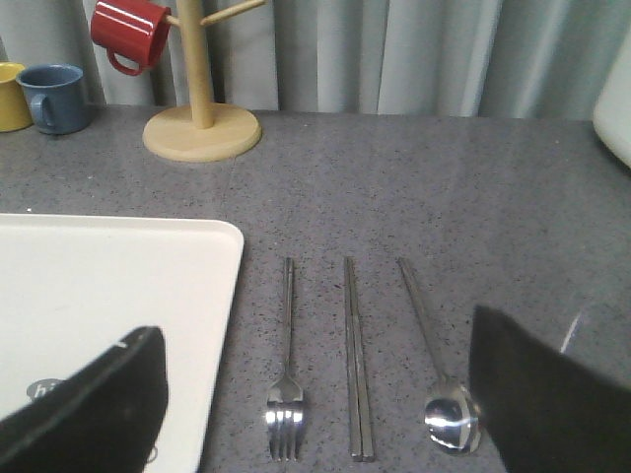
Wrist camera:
is the white plate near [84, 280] more right than the gripper fingers
No.
For alignment with the shiny metal spoon, how should the TCP move sideways and vertically in the tool frame? Measure in centimetres. Roughly is fine.
9 cm to the right / 16 cm down.
Depth to the white plate, please. Measure in centimetres. Roughly is fine.
42 cm.
how much further does the gripper need to advance to be level with the shiny metal spoon
Measure in centimetres. Roughly is fine.
17 cm.
